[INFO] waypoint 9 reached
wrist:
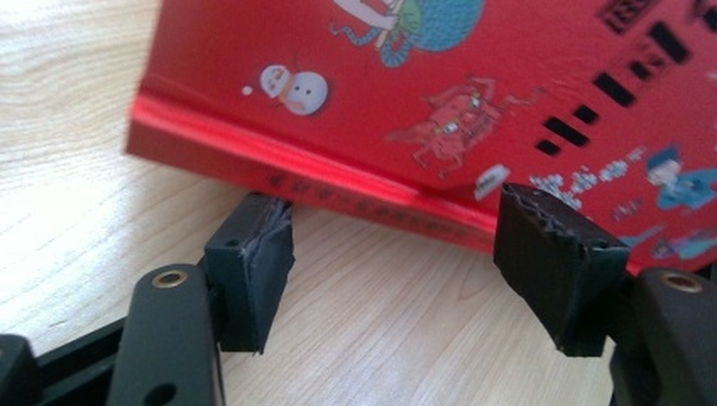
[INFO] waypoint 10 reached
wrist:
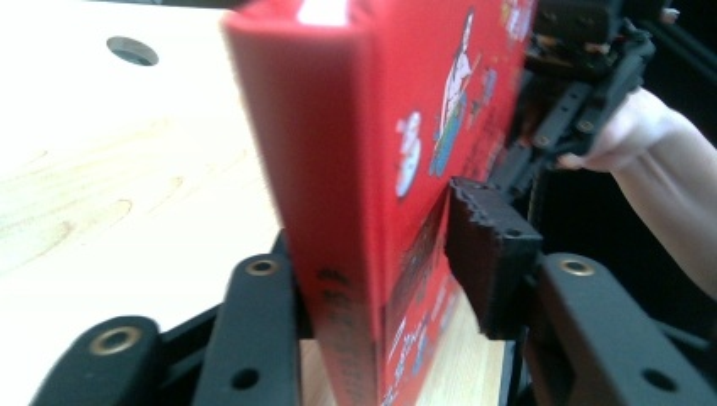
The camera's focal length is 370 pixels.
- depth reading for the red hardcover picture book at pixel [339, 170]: 5.1 centimetres
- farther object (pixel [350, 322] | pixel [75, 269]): pixel [75, 269]
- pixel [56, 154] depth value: 26.5 centimetres
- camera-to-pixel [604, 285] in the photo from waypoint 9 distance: 6.9 centimetres
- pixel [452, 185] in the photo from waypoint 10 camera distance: 10.5 centimetres
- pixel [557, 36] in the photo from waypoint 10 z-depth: 22.5 centimetres
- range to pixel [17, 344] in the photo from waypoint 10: 18.7 centimetres
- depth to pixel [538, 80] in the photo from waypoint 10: 23.9 centimetres
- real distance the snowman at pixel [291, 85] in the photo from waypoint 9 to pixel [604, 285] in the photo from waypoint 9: 8.6 centimetres
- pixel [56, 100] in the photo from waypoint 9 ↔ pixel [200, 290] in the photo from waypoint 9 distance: 11.5 centimetres
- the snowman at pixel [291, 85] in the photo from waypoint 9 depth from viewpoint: 10.0 centimetres
